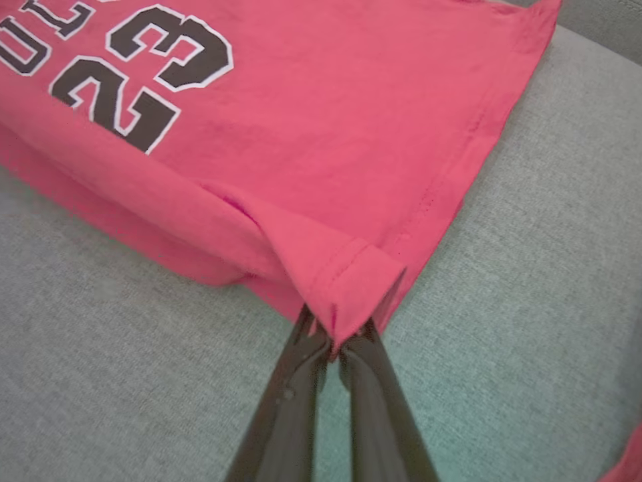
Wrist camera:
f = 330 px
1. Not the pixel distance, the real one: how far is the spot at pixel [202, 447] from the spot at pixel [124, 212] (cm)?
About 11.1 centimetres.
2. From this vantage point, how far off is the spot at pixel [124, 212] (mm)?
About 159 millimetres.
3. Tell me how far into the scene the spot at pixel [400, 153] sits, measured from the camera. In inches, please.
About 6.6 inches.
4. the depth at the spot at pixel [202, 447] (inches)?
About 5.0 inches.
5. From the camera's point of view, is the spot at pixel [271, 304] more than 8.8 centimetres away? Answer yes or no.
Yes.
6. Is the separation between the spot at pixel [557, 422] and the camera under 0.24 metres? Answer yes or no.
Yes.
